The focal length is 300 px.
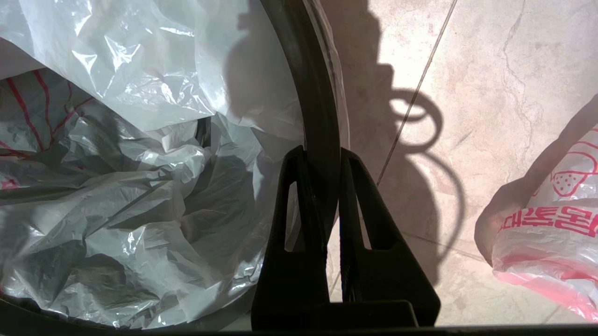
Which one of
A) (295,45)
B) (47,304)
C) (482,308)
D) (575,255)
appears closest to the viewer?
(295,45)

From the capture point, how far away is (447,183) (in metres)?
0.375

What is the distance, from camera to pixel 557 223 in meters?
0.284

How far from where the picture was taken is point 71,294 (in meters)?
0.161

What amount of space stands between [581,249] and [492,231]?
0.410 ft

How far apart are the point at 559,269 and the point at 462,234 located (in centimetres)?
13.5

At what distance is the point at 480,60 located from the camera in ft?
1.029

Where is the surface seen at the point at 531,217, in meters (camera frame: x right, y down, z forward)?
(0.239, 0.051, 0.308)

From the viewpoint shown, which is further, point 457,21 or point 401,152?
point 401,152

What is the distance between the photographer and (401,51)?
12.78 inches

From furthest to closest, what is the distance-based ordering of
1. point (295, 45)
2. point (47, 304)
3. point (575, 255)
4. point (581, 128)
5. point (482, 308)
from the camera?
point (482, 308) > point (581, 128) > point (575, 255) > point (47, 304) > point (295, 45)

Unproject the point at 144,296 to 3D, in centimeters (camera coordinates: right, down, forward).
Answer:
(-8.3, 6.9, 16.0)

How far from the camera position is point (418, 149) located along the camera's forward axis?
14.31 inches

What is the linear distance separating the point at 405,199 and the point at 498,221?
11.9 centimetres

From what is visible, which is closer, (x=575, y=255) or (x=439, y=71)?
(x=575, y=255)

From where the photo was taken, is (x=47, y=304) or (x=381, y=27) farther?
(x=381, y=27)

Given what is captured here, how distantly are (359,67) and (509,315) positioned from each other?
422 millimetres

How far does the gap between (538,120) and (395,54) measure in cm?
17.3

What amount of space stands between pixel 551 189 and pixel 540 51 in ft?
0.467

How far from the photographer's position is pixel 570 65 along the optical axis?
30.1 centimetres

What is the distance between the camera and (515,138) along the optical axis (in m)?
0.339

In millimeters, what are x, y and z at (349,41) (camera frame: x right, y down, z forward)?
(54, -139, 330)

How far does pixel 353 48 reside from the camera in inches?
13.08
